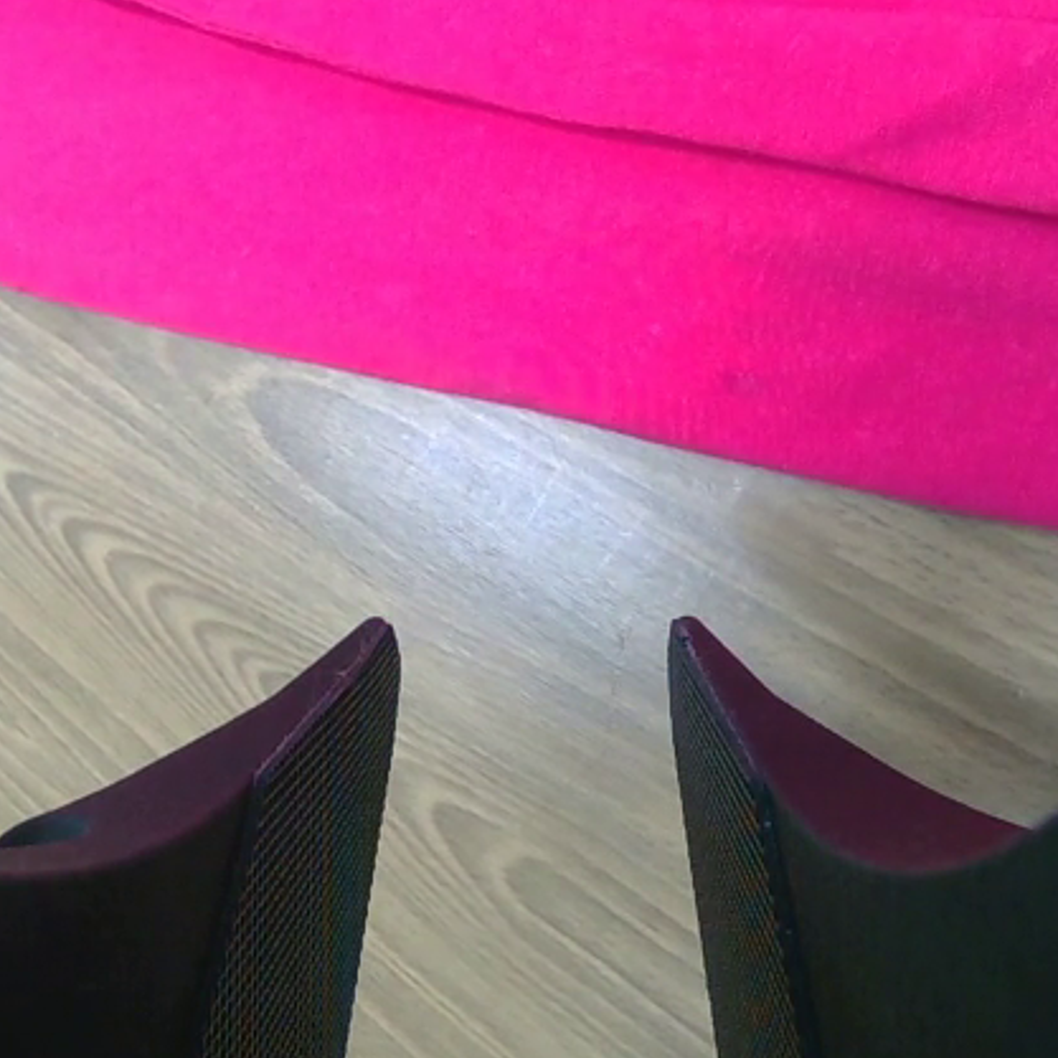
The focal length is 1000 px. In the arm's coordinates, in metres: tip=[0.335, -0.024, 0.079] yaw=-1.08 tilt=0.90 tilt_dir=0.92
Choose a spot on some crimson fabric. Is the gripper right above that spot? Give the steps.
Crimson fabric: pixel (957, 201)
Spot straight below the gripper: (686, 582)
Error right in the image ~ 0.053 m
Error up in the image ~ 0.070 m
Image right, in the arm's axes = (cos(yaw), sin(yaw)) = (cos(-1.08), sin(-1.08)) = (0.471, -0.882)
Image up, in the arm's axes = (-sin(yaw), cos(yaw)) = (0.882, 0.471)
Move = error right * image right + error up * image up = 0.053 * (0.471, -0.882) + 0.070 * (0.882, 0.471) = (0.087, -0.014) m
Goal = tip + move = (0.335, -0.024) + (0.087, -0.014) = (0.422, -0.038) m
Length of the move = sqrt(0.087**2 + (-0.014)**2) = 0.088 m
Lined up (within 0.02 m)? 0.088 >= 0.02, so no
